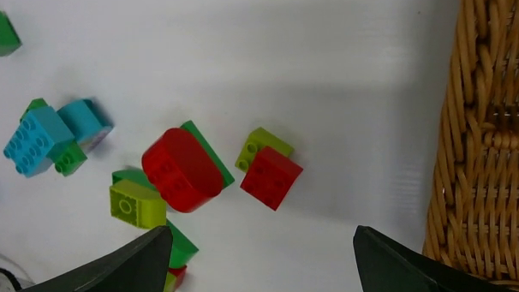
Please report the distance between the fingertips and the wicker containers at x=493, y=145. Answer: Approximately 0.111 m.
